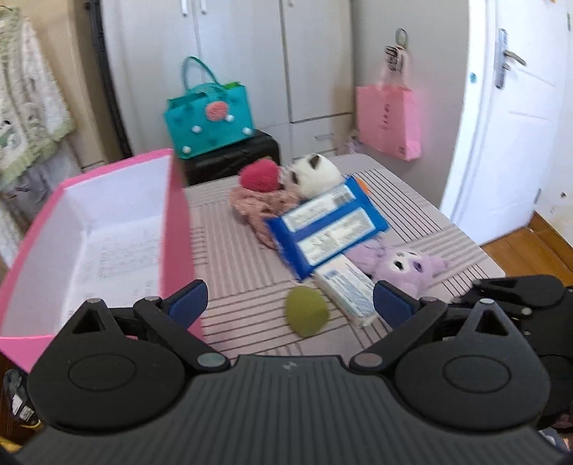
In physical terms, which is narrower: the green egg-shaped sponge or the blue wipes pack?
the green egg-shaped sponge

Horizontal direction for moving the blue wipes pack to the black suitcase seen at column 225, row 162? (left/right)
left

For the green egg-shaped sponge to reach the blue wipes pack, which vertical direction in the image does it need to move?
up

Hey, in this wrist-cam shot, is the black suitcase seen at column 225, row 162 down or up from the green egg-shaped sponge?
up

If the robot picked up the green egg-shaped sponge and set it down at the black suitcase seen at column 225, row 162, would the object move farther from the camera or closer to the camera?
farther

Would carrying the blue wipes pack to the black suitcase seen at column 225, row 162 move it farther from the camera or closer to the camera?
farther

